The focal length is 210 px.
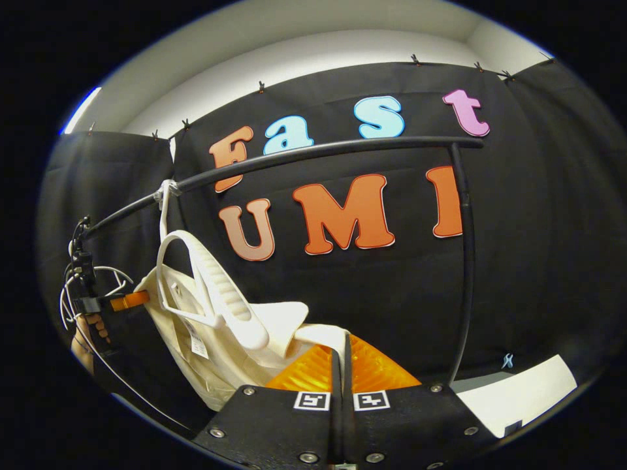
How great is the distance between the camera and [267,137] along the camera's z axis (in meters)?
0.87

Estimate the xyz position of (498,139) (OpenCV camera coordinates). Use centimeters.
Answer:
(80.8, -51.2, 55.7)

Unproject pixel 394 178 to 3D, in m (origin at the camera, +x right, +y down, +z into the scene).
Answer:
(0.307, -0.251, 0.733)

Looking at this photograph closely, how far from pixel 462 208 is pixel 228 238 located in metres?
1.00

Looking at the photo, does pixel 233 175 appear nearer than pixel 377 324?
Yes

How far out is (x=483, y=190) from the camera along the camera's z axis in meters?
0.63

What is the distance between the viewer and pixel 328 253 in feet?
2.84

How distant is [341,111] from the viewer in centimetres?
75.4

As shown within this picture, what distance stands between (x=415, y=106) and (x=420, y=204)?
1.656ft

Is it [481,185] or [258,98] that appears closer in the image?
[481,185]

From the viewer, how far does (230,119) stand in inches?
36.05

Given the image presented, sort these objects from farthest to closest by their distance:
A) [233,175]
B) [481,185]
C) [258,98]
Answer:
[258,98] → [481,185] → [233,175]

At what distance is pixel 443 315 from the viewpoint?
2.542ft

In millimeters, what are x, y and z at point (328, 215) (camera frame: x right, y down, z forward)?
(58, -88, 832)

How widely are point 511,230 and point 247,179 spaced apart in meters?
1.25

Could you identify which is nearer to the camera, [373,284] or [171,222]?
[373,284]

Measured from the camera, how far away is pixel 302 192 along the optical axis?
0.84 metres

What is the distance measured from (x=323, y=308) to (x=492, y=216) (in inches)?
35.75

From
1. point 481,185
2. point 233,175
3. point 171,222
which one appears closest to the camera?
point 233,175

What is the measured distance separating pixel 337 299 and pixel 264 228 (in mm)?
491

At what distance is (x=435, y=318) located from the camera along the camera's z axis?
79.0 centimetres

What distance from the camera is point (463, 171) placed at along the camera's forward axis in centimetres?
24.6

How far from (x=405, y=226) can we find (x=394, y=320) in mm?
505
